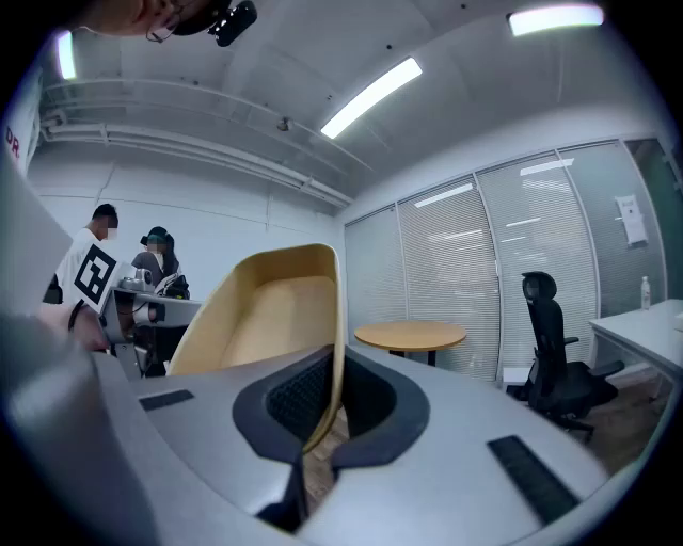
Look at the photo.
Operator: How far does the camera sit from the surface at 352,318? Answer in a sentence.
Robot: The depth is 2.66 m.
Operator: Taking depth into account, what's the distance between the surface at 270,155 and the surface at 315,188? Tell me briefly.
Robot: Best guess: 0.96 m.
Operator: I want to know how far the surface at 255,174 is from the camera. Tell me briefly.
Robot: 1.92 m.
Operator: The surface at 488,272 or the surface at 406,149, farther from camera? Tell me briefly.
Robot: Farther: the surface at 406,149
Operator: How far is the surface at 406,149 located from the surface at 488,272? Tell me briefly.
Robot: Just about 2.07 m.
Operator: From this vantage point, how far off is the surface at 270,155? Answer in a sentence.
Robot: It's about 2.20 m away.
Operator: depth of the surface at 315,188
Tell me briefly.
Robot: Maybe 2.45 m.
